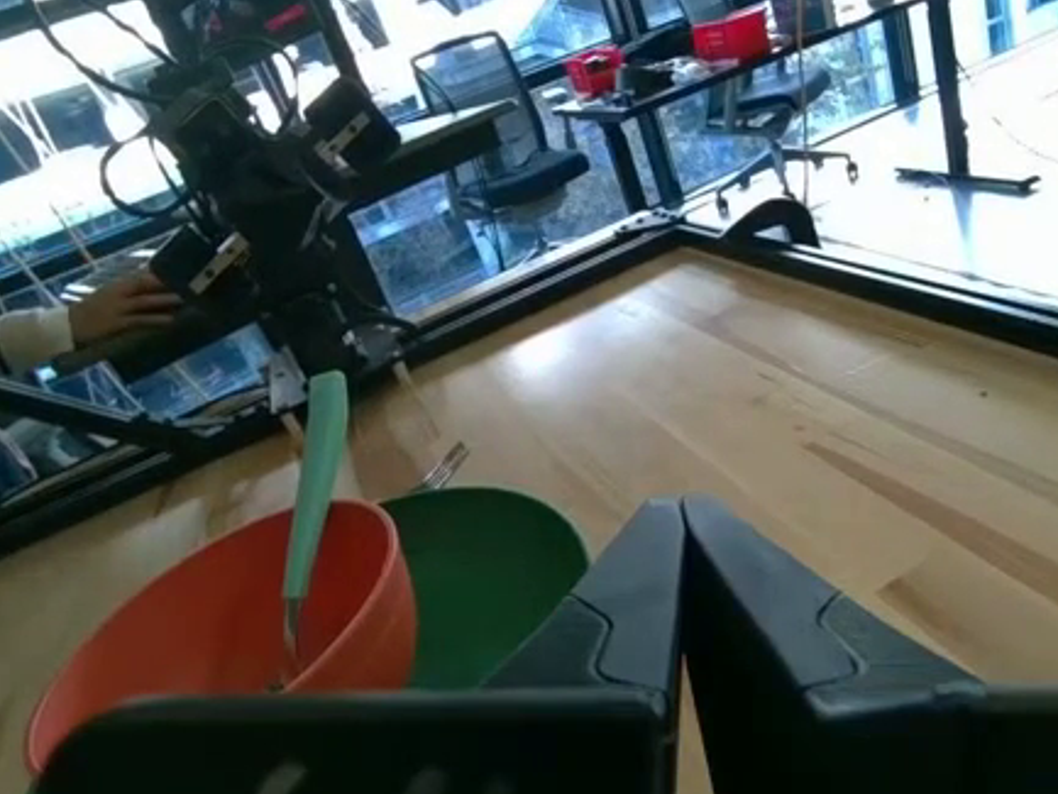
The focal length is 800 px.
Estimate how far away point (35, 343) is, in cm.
74.3
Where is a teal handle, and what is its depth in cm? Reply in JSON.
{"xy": [328, 387], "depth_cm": 38.6}
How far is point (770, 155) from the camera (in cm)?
385.9
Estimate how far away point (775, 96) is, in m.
3.716
